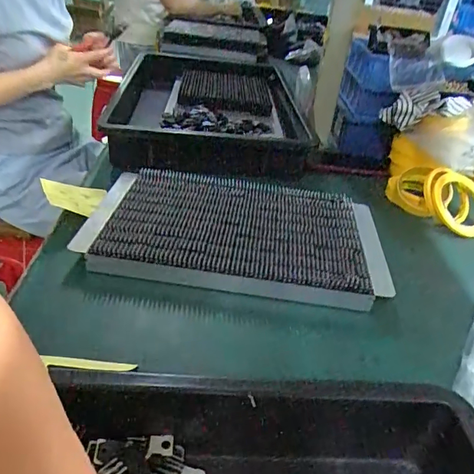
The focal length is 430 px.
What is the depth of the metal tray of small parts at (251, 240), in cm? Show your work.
Endpoints: (67, 244), (396, 293)
True span ≈ 44.2 cm
Span in pixels = sqrt((396 - 67)^2 + (293 - 244)^2) = 333 px
Distance from the camera = focal length * true span / span in pixels = 430 * 44.2 / 333 = 57.1 cm
